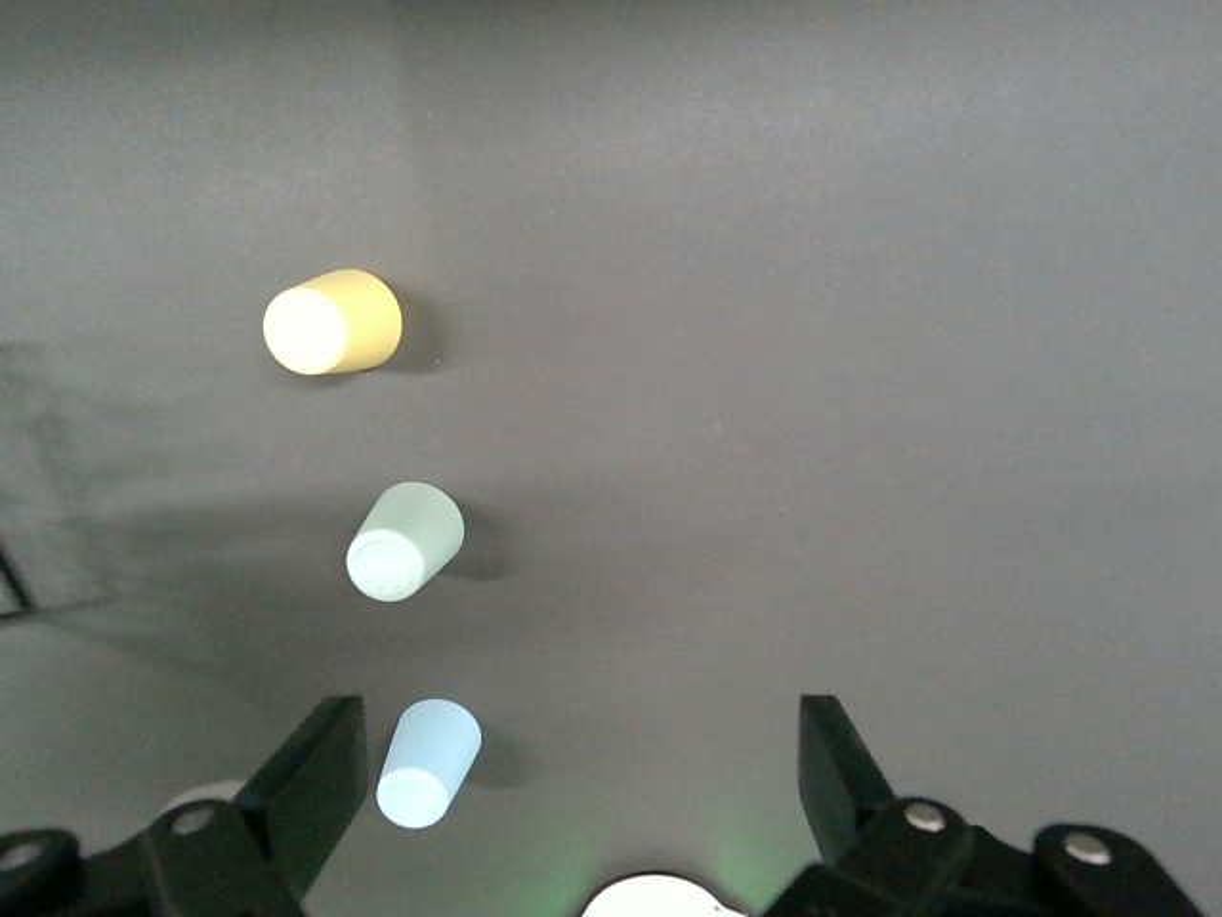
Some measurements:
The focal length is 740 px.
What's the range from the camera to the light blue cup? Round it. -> approximately 58 cm
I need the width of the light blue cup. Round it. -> approximately 7 cm
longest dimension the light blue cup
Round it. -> approximately 10 cm
